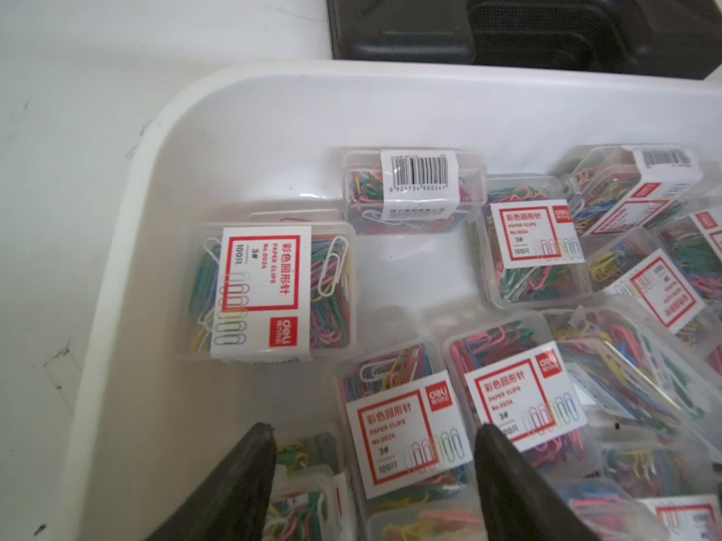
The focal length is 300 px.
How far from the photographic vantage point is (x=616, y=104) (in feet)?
0.462

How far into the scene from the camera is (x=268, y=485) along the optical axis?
0.301ft

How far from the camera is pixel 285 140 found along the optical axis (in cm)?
15.6

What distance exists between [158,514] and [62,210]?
166 mm

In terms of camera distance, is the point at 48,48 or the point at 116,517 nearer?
the point at 116,517

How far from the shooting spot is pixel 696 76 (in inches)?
6.54

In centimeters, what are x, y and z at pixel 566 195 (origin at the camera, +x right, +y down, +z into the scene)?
(11.7, -4.0, 16.6)

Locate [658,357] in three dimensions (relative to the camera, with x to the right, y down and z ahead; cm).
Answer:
(12.2, 3.3, 11.7)

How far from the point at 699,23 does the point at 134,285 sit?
298 mm

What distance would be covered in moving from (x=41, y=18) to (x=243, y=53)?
136 millimetres

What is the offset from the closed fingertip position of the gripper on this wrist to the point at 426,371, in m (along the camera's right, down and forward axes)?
(0.025, -0.007, 0.041)

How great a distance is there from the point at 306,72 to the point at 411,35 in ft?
0.191

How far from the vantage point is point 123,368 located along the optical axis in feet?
0.316

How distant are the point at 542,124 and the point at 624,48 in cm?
7.4

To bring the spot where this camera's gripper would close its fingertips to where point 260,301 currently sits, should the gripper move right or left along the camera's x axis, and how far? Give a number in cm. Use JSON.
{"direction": "left", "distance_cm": 4.3}

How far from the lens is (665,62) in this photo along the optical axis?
160 millimetres

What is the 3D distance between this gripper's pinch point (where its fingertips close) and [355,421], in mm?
35

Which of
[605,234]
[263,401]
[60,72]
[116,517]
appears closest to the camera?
[116,517]

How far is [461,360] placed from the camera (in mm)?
139

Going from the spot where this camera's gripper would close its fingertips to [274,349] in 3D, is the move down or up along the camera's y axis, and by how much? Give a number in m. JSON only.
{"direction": "up", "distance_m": 0.023}

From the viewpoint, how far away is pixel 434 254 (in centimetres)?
17.7

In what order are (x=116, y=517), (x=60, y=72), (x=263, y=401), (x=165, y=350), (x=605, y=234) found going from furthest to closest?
(x=60, y=72) > (x=605, y=234) > (x=263, y=401) > (x=165, y=350) > (x=116, y=517)

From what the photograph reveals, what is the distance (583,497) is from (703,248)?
15.1cm

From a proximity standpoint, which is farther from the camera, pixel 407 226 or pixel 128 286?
pixel 407 226

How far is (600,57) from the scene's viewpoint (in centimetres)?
17.4

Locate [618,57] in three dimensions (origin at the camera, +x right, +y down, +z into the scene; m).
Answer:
(0.148, -0.115, 0.165)

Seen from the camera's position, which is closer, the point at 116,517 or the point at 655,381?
the point at 116,517
